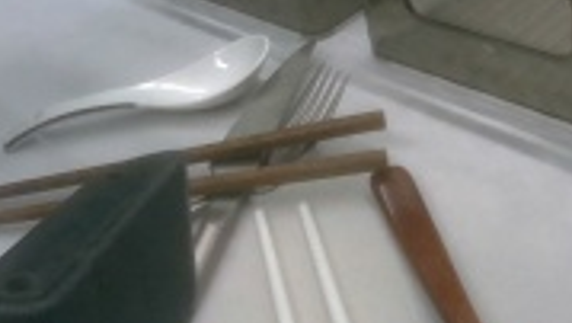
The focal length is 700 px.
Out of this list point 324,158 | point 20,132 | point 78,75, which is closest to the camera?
point 324,158

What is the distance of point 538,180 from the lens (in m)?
0.25

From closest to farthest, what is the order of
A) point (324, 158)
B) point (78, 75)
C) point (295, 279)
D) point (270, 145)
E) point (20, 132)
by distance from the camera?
point (295, 279)
point (324, 158)
point (270, 145)
point (20, 132)
point (78, 75)

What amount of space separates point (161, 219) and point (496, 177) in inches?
7.65

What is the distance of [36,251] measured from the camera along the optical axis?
77mm

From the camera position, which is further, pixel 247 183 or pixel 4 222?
pixel 4 222

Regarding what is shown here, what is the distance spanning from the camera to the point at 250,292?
9.61 inches

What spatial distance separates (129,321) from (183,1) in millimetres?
379

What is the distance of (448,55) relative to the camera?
0.30 m

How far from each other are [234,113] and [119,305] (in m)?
0.26

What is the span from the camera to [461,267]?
23.0cm

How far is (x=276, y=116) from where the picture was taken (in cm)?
31.0

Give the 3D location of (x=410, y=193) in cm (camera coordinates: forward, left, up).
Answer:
(25.1, -4.6, -1.2)

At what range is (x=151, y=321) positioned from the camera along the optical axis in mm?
87

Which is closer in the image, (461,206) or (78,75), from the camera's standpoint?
(461,206)

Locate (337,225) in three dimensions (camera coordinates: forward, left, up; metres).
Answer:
(0.260, -0.020, -0.024)

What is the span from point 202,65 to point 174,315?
26.9cm

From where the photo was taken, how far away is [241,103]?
338 mm

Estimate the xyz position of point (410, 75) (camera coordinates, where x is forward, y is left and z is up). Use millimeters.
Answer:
(323, -59, 41)

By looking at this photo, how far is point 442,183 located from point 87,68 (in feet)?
0.73

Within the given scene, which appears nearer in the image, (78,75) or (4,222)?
(4,222)

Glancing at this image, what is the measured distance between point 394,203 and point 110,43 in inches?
9.15

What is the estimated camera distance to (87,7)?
18.11 inches
